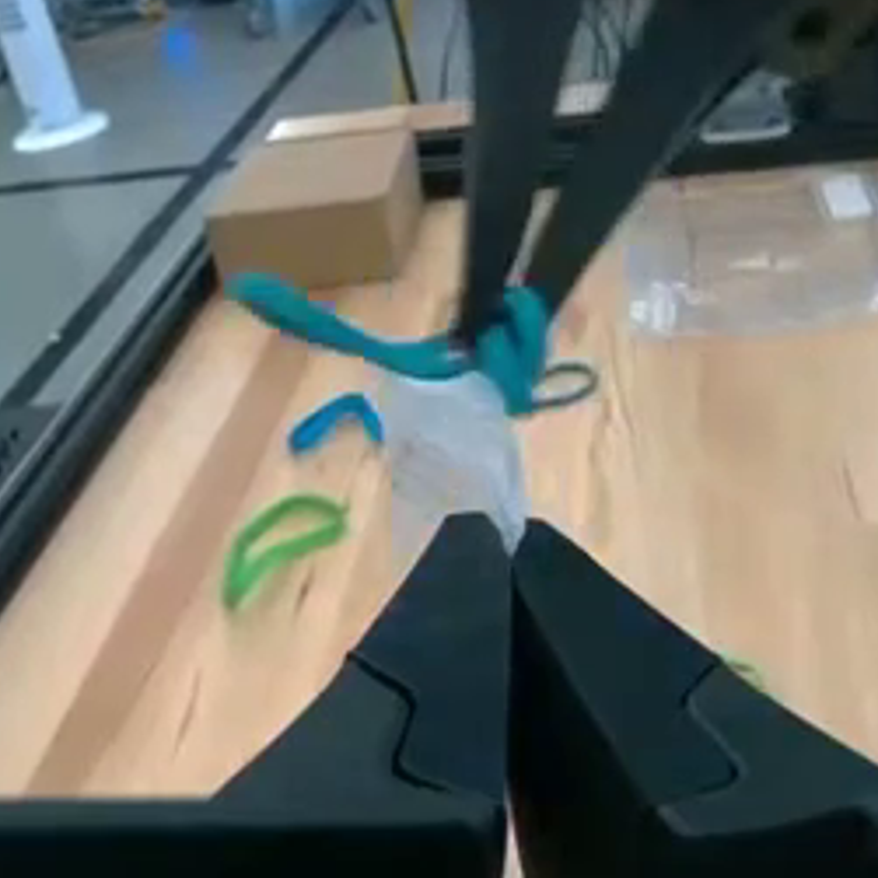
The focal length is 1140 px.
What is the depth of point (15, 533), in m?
0.473
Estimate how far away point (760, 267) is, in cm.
57.2
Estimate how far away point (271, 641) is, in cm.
41.1
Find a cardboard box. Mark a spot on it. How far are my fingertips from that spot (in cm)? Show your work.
Where the fingertips would meet: at (506, 580), depth ≈ 11.0 cm
Cardboard box: at (316, 211), depth ≈ 62.0 cm
Ahead = object depth − fingertip depth = 62.0 − 11.0 = 51.0 cm
Right of the fingertips ≈ -5.6 cm
Down from the fingertips ≈ -11.2 cm
Total distance = √(ahead² + right² + down²) = √(51.0² + (-5.6)² + (-11.2)²) = 52.5 cm
